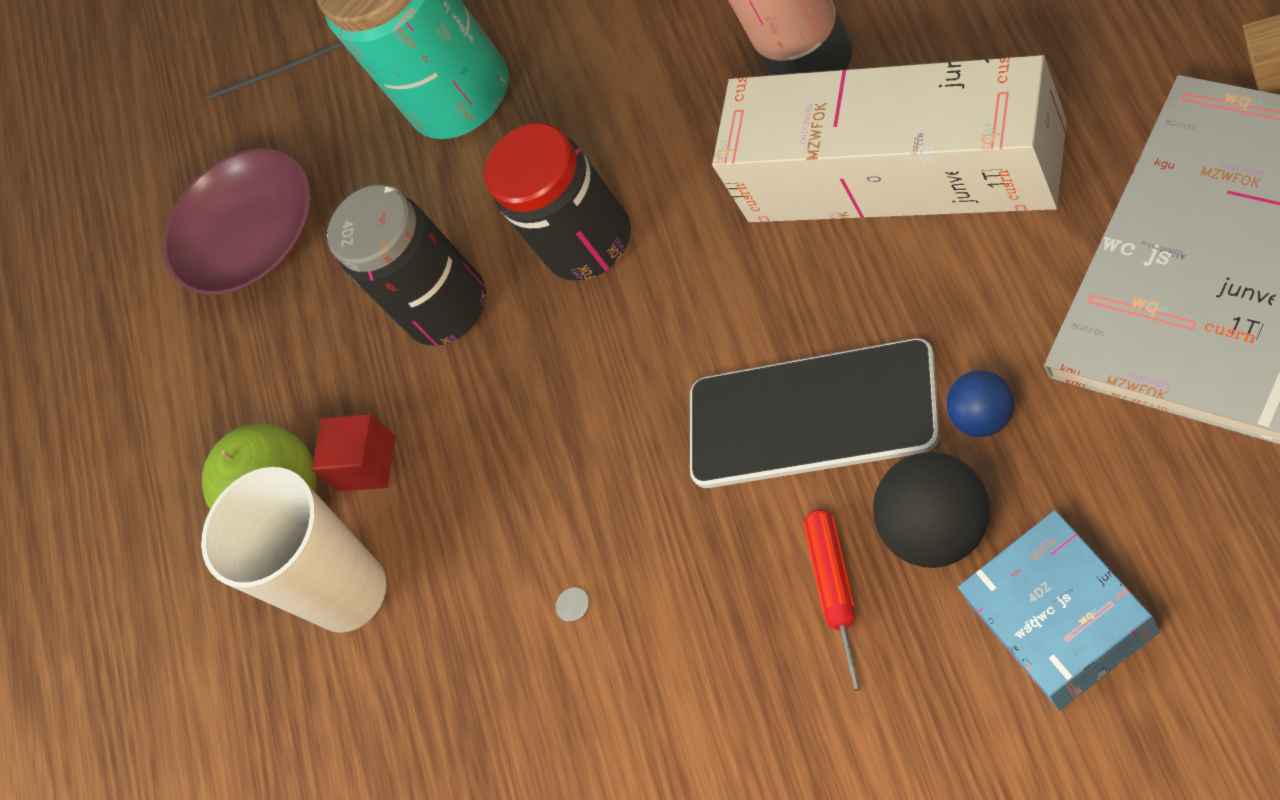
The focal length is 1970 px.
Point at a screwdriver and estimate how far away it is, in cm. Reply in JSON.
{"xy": [831, 579], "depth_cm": 115.6}
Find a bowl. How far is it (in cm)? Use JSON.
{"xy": [236, 221], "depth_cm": 149.1}
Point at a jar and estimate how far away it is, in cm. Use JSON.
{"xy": [557, 201], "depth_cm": 126.8}
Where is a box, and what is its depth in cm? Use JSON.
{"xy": [1059, 609], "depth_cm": 108.4}
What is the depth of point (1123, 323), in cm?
115.8
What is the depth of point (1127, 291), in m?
1.17
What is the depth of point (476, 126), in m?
1.44
